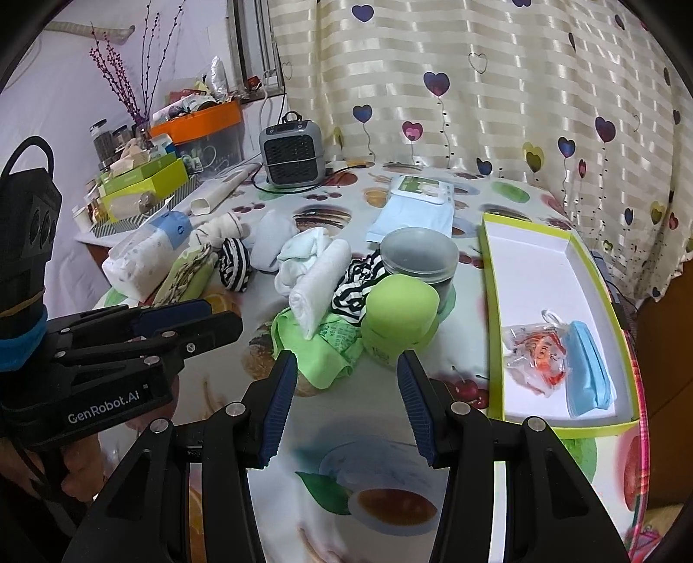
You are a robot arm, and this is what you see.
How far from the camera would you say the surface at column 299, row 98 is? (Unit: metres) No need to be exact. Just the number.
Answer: 0.53
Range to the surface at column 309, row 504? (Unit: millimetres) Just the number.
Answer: 132
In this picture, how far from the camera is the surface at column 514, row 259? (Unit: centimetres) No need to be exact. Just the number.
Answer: 29
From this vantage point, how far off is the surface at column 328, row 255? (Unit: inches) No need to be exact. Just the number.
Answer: 10
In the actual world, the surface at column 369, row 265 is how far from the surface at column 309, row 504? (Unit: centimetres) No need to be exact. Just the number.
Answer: 20
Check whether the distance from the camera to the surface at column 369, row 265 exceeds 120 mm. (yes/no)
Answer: yes
